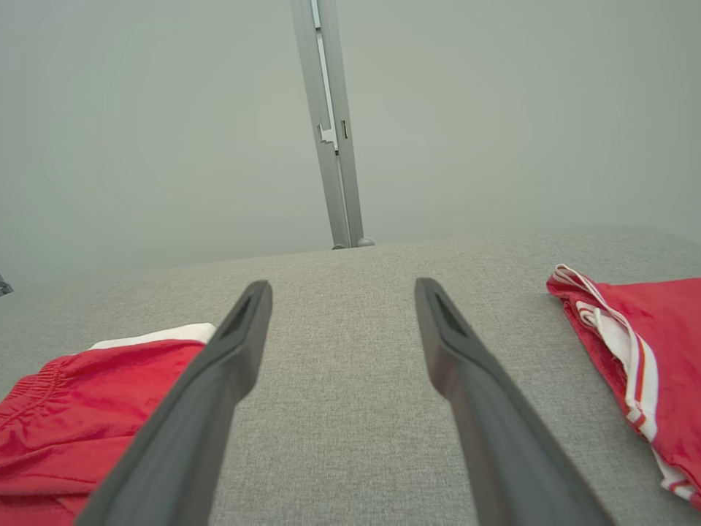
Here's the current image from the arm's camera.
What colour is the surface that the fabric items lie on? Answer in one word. Grey
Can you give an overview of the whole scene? Two gripper fingers reach forward over a grey textured surface, with a red fabric item on each side. Behind the surface is a plain pale backdrop with a slotted metal upright in front of it or set into it.
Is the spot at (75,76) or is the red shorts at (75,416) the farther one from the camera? spot at (75,76)
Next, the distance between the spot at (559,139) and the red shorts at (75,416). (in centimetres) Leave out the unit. 68.9
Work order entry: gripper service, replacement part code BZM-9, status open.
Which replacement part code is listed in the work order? BZM-9
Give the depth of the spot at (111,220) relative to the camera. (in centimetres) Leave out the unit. 74.0
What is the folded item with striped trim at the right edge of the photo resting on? It is resting on a grey, fabric-like surface.
